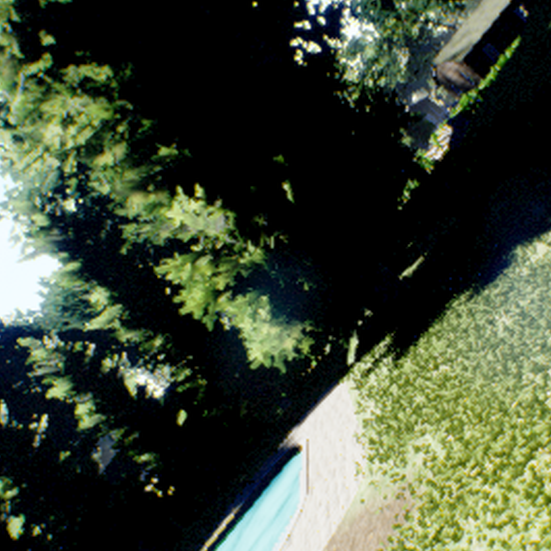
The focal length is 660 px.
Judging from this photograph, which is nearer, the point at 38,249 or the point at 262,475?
the point at 262,475

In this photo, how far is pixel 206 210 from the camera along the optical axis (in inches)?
871

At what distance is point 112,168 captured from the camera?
83.3 ft

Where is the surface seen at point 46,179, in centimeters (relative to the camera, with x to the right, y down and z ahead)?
(-1223, -517, 3961)

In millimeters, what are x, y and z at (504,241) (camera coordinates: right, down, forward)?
(6870, -1003, 19010)

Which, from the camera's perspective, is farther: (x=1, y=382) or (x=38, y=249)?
(x=1, y=382)

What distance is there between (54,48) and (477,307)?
1582cm

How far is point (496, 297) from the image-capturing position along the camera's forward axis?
15872 mm

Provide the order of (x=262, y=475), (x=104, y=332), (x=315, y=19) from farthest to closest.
1. (x=104, y=332)
2. (x=315, y=19)
3. (x=262, y=475)

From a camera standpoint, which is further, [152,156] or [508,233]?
[152,156]

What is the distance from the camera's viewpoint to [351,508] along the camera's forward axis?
47.6 ft

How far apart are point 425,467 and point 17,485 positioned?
2810 centimetres

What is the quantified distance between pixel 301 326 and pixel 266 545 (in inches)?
380

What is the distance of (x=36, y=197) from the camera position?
131 feet

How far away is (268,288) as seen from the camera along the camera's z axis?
23.3 m

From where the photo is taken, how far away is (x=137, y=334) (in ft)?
118

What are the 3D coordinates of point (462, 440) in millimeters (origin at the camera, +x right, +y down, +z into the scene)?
(3403, 2986, 11424)

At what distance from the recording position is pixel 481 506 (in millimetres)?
9163

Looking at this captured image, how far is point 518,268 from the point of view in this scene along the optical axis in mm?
15581

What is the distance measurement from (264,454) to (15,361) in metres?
34.9

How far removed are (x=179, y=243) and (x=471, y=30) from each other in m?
41.8

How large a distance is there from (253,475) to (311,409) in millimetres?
4295

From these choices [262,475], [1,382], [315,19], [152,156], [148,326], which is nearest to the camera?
[152,156]
